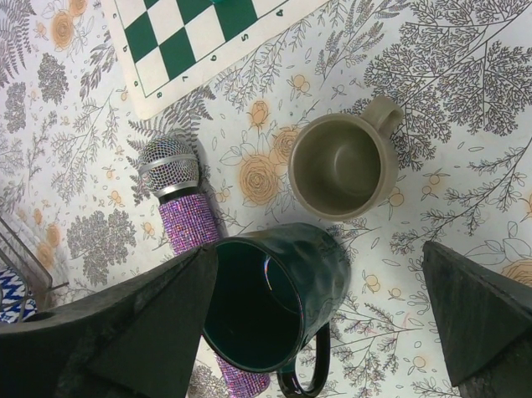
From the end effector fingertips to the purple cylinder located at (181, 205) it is 19.5 cm.
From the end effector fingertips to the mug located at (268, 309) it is 16.7 cm.
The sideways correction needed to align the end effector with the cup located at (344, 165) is 1.8 cm to the right.
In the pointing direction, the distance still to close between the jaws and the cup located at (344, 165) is 11.3 cm.
